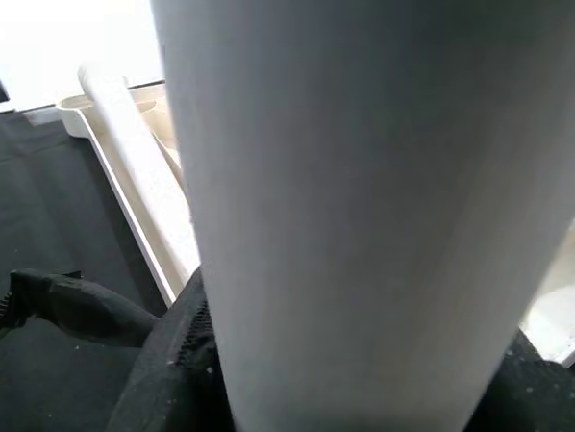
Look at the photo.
Input: I'd like the distance from the camera to point column 260, row 160. (in cm)
Output: approx. 4.6 centimeters
Input: Could you tell me how far apart point column 42, row 182 and point column 260, row 160 really are, in cm?
Output: approx. 41.8 centimeters
Input: Estimate depth: point column 216, row 377. (in cm)
Output: approx. 6.2 centimeters
Input: hey which is further back, point column 513, row 39 or point column 42, row 182
Output: point column 42, row 182
